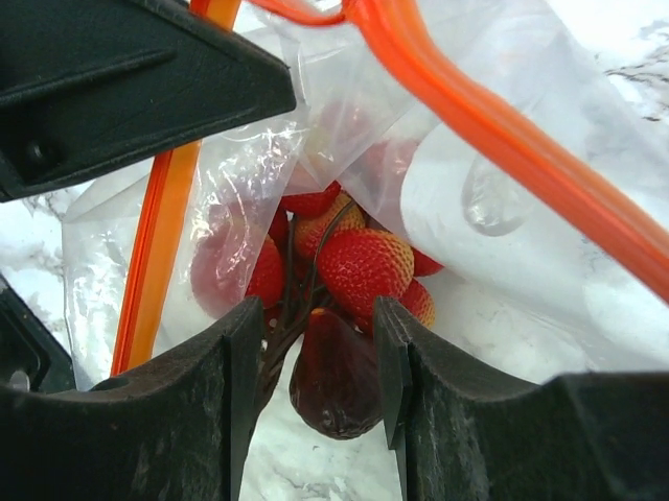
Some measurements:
[request] So if I just push forward from here, do I pass within 3 centimeters of the orange zip strip at (x=170, y=180)? (yes/no)
[reply] No
[request] How much farther forward along the gripper's axis is the orange zip strip at (x=170, y=180) than the fingertips? [cm] A rough figure will do. Just the number.
[reply] 2
